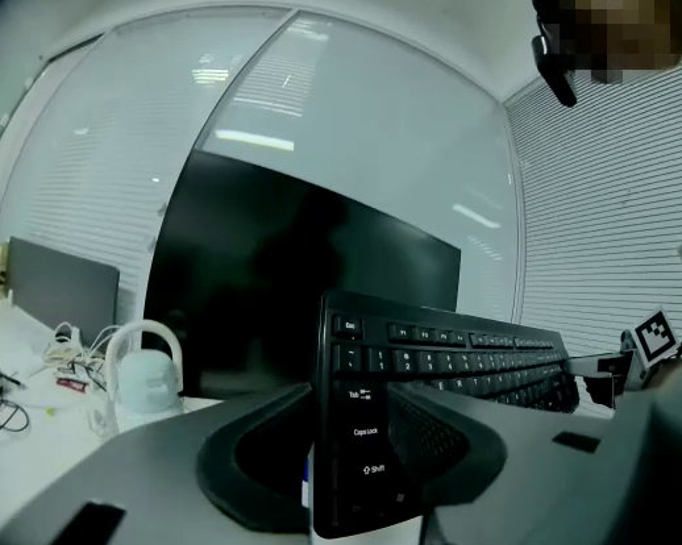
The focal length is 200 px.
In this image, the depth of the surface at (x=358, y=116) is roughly 583 mm.
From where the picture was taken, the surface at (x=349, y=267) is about 339 mm away.
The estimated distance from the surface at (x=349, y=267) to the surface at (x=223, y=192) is 231 mm.
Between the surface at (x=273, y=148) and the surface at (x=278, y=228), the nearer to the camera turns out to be the surface at (x=278, y=228).
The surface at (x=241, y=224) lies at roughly 273 mm from the camera.
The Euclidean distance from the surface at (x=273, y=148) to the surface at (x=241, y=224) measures 379 mm.
